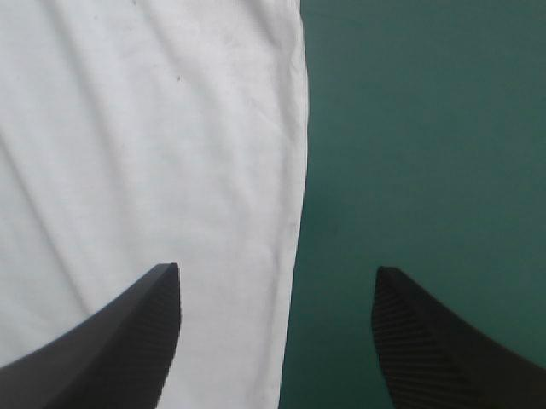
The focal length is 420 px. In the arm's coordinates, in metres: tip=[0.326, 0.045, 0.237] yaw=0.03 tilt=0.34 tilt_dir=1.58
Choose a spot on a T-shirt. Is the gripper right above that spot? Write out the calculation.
T-shirt: at (154, 153)
Spot straight below the gripper: (271, 229)
Gap right in the picture ~ -0.076 m
Gap up in the picture ~ 0.047 m
Picture right, in the arm's axes = (cos(yaw), sin(yaw)) = (cos(0.03), sin(0.03)) = (1.000, 0.030)
Picture up, in the arm's axes = (-sin(yaw), cos(yaw)) = (-0.030, 1.000)
Move = gap right * picture right + gap up * picture up = -0.076 * (1.000, 0.030) + 0.047 * (-0.030, 1.000) = (-0.077, 0.045) m
Target = tip + move = (0.326, 0.045) + (-0.077, 0.045) = (0.249, 0.090) m
Length of the move = sqrt((-0.077)**2 + 0.045**2) = 0.089 m
Lined up (within 0.02 m)? 0.089 >= 0.02, so no
